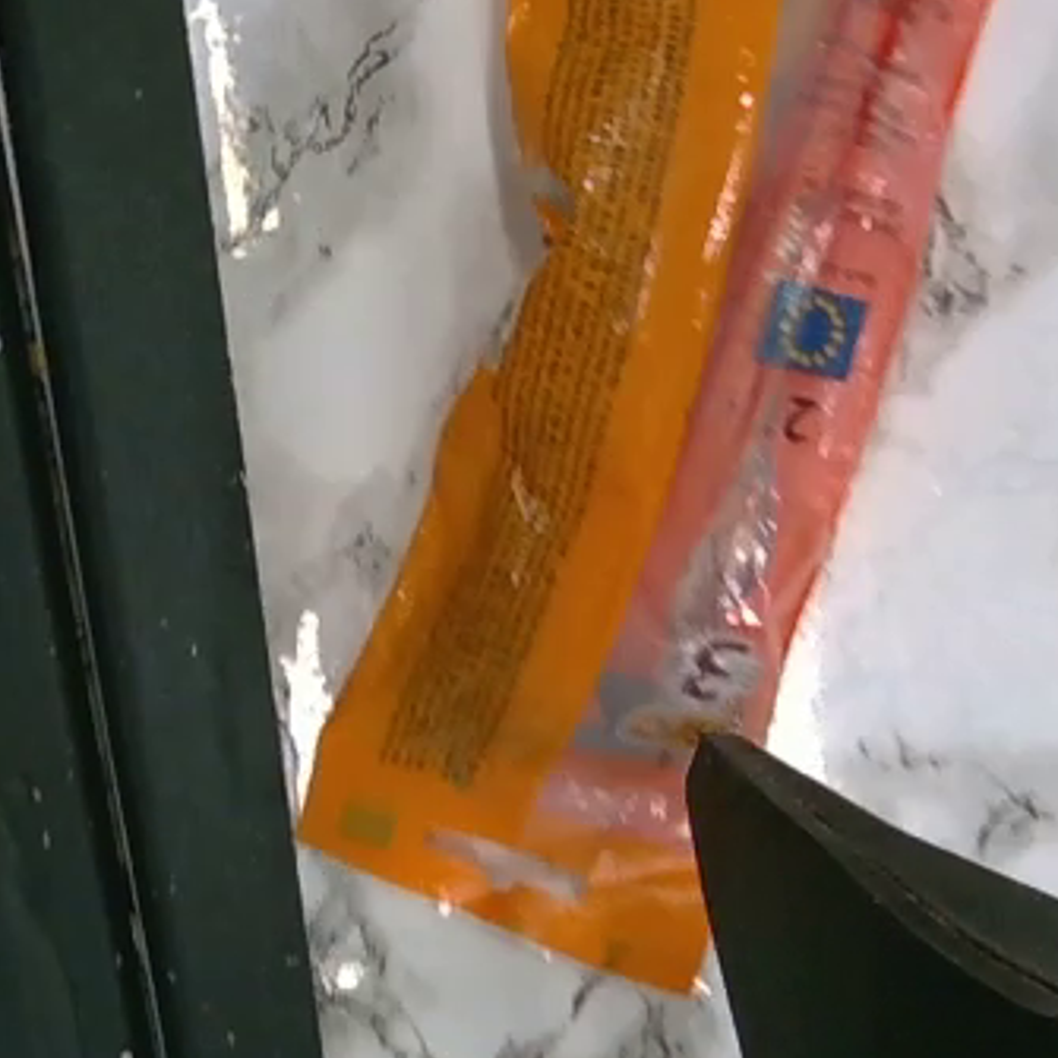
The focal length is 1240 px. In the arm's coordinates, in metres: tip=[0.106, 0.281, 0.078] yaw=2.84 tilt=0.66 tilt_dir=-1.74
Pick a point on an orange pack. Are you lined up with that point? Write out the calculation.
Orange pack: at (740, 20)
Spot straight below the gripper: (375, 655)
Offset right in the image: about 0.051 m
Offset up in the image: about 0.090 m
Image right, in the arm's axes = (cos(yaw), sin(yaw)) = (cos(2.84), sin(2.84)) = (-0.955, 0.297)
Image up, in the arm's axes = (-sin(yaw), cos(yaw)) = (-0.297, -0.955)
Move = offset right * image right + offset up * image up = 0.051 * (-0.955, 0.297) + 0.090 * (-0.297, -0.955) = (-0.075, -0.071) m
Target = tip + move = (0.106, 0.281) + (-0.075, -0.071) = (0.031, 0.210) m
Length of the move = sqrt((-0.075)^2 + (-0.071)^2) = 0.103 m
Lined up (within 0.02 m)? 0.103 >= 0.02, so no
